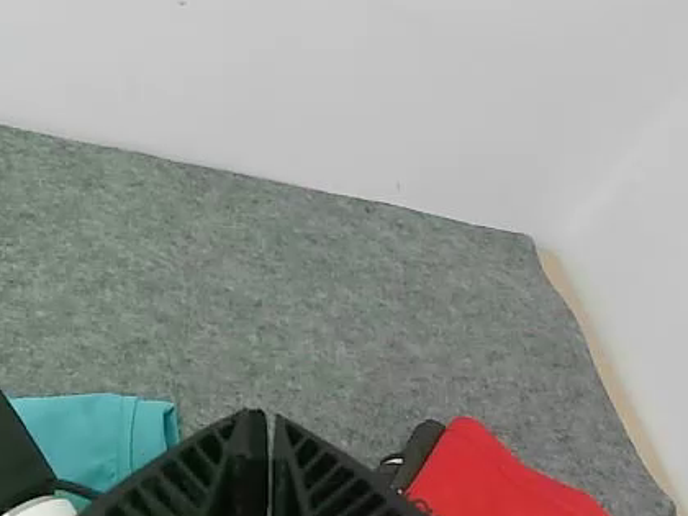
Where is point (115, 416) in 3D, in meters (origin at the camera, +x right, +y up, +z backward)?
(-0.122, -0.085, -0.384)

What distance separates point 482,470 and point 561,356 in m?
0.232

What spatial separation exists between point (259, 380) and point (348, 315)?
0.108 metres

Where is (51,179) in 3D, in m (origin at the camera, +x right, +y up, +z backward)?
(-0.212, 0.057, -0.534)

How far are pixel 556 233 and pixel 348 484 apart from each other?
68.4 centimetres

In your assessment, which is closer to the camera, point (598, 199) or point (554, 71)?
point (554, 71)

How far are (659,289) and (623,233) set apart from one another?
2.80 inches

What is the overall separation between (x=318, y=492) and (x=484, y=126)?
0.577 metres

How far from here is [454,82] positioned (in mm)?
612

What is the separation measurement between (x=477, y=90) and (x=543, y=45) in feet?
0.195

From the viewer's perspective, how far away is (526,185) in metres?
0.713

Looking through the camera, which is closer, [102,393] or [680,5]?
[102,393]

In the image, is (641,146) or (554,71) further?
(641,146)

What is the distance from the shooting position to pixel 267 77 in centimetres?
57.5

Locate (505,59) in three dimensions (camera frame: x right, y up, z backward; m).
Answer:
(0.128, 0.156, -0.605)

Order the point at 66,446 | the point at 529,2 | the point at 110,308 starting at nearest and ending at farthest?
the point at 66,446
the point at 110,308
the point at 529,2

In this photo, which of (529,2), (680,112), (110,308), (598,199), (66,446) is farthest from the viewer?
(598,199)

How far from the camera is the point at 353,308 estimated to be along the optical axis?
1.881ft

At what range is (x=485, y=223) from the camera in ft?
2.434

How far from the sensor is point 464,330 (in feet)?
2.013

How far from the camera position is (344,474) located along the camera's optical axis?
11.3 centimetres

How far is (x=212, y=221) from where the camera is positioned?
57.5cm

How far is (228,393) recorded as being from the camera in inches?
18.32
